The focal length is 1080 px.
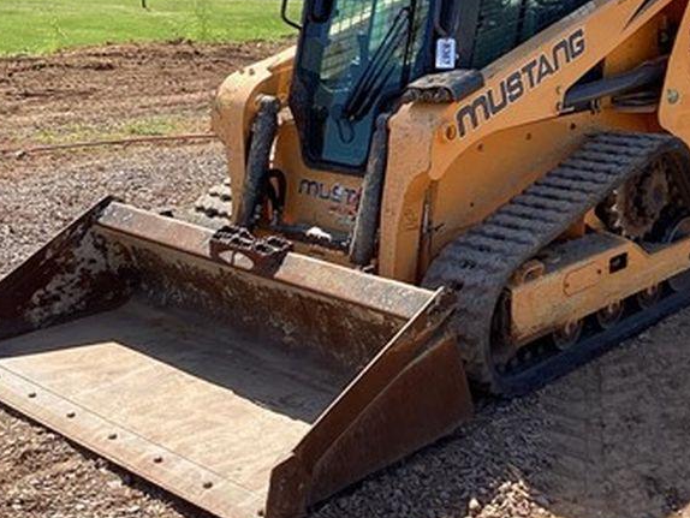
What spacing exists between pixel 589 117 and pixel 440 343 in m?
2.06

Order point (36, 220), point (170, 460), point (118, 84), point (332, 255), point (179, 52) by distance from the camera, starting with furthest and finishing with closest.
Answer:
point (179, 52)
point (118, 84)
point (36, 220)
point (332, 255)
point (170, 460)

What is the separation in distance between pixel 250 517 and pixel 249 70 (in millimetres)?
2769

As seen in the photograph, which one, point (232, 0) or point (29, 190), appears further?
point (232, 0)

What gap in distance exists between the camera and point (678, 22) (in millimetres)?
5968

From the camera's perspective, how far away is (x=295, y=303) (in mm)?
4860

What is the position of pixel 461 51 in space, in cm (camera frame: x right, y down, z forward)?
(53, -96, 493)

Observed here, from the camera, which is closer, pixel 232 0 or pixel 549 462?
pixel 549 462

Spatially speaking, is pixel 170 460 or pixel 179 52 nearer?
pixel 170 460

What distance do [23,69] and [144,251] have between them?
10301 mm

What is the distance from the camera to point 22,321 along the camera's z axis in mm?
5405

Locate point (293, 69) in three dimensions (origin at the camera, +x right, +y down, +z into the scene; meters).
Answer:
(-0.26, -0.99, 5.61)

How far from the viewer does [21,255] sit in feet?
23.4

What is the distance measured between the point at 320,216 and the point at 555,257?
46.6 inches

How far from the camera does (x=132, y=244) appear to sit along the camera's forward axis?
550 cm

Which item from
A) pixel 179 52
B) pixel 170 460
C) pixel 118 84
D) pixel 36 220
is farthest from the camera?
pixel 179 52

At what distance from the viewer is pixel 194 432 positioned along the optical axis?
4.37 metres

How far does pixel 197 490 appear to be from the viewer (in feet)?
12.9

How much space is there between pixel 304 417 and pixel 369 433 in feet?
1.71

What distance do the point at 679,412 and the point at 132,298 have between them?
2792 millimetres

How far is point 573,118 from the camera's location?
5.53m

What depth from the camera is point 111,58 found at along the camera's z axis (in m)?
16.3

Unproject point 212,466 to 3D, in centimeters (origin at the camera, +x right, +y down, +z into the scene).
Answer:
(-48, 76, 410)
